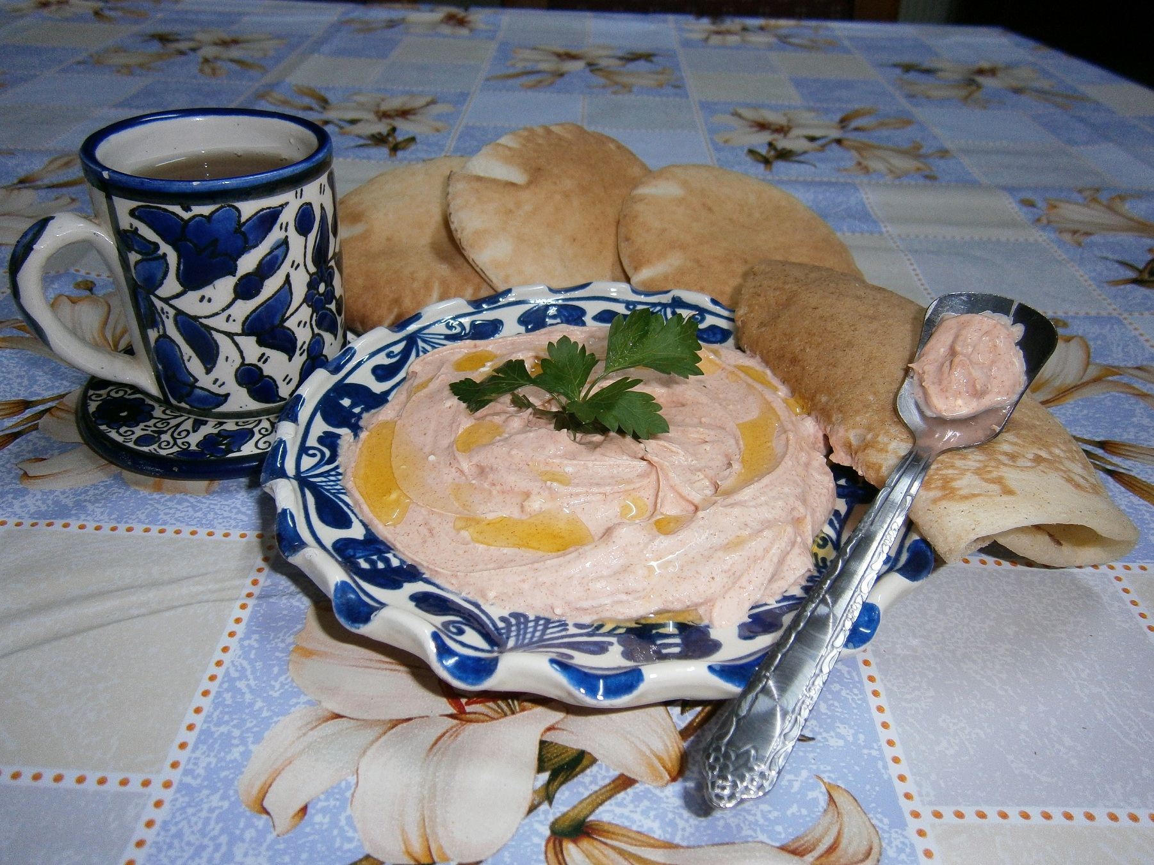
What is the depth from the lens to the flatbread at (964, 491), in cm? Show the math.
Edge pixels: (758, 262), (1098, 563)
Actual size parallel to the image plane ≈ 17.4 cm
Apparent size = sqrt((1098 - 758)^2 + (563 - 262)^2) = 454 px
Focal length ≈ 870 px
Distance = focal length * actual size / apparent size = 870 * 17.4 / 454 = 33.3 cm
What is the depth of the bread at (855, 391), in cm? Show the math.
Edge pixels: (759, 261), (1101, 563)
Actual size parallel to the image plane ≈ 17.5 cm
Apparent size = sqrt((1101 - 759)^2 + (563 - 261)^2) = 456 px
Distance = focal length * actual size / apparent size = 870 * 17.5 / 456 = 33.4 cm
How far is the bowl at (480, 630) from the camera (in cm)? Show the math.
Edge pixels: (280, 549), (931, 549)
Actual size parallel to the image plane ≈ 22.1 cm
Apparent size = 931 - 280 = 651 px
Distance = focal length * actual size / apparent size = 870 * 22.1 / 651 = 29.5 cm
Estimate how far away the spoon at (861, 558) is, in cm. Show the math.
Edge pixels: (1027, 304), (708, 796)
Actual size parallel to the image plane ≈ 16.7 cm
Apparent size = sqrt((1027 - 708)^2 + (796 - 304)^2) = 586 px
Distance = focal length * actual size / apparent size = 870 * 16.7 / 586 = 24.8 cm
